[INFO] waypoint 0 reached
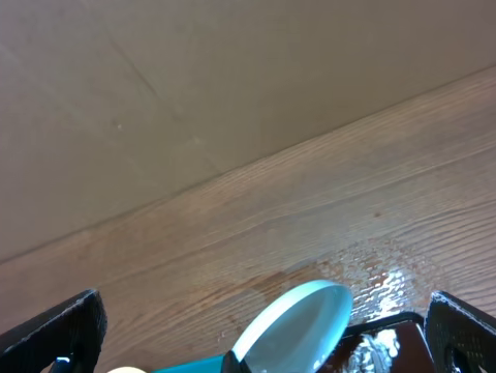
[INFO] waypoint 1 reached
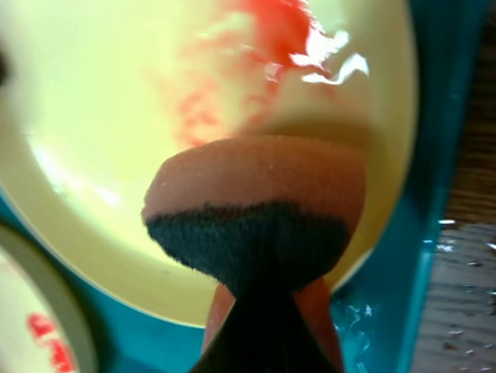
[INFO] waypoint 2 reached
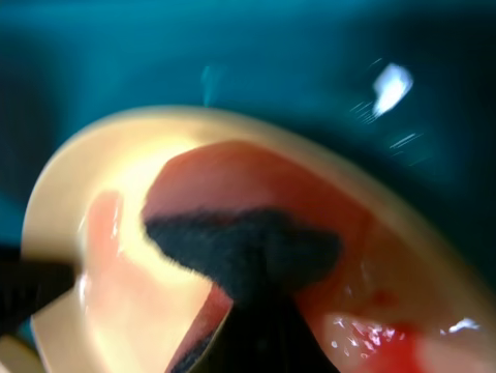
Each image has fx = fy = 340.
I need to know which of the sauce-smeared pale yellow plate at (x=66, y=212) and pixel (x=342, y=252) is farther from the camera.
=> the sauce-smeared pale yellow plate at (x=66, y=212)
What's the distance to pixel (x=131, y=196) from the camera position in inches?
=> 5.1 inches
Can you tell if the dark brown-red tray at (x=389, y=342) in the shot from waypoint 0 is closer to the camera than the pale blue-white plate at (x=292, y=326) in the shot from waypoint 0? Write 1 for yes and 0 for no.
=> 0
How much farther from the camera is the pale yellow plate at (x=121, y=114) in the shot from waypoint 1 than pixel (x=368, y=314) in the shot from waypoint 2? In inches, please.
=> 2.2 inches
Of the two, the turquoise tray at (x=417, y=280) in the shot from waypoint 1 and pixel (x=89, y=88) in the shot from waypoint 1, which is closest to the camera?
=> the turquoise tray at (x=417, y=280) in the shot from waypoint 1
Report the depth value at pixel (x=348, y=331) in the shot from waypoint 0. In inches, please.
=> 20.4 inches
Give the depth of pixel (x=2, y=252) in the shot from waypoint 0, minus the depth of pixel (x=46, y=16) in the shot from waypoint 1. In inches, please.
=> 30.1 inches
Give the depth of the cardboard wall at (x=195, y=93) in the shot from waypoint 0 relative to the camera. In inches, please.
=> 23.5 inches
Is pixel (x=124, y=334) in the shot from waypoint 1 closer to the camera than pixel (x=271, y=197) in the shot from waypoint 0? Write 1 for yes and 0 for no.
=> 1
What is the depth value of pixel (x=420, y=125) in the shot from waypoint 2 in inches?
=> 3.1 inches
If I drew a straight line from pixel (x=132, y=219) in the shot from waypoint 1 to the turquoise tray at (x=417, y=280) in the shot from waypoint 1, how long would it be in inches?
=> 5.4 inches
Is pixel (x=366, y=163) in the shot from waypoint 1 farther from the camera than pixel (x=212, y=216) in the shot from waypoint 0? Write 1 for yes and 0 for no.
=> 0
